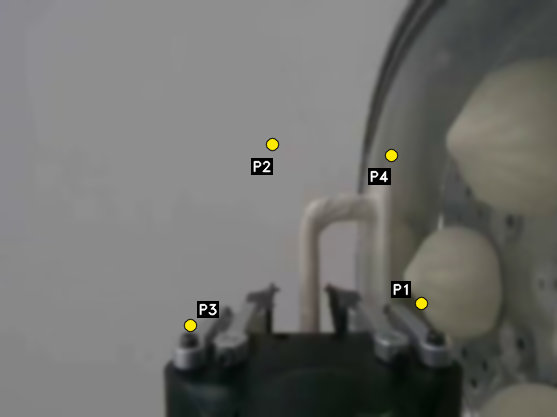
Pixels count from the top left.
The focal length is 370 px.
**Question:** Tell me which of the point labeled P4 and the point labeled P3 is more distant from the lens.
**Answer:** The point labeled P3 lies farther out.

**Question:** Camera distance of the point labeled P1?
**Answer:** 26.1 centimeters, roughly.

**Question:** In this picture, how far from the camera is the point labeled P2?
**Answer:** Looks like 53.3 centimeters.

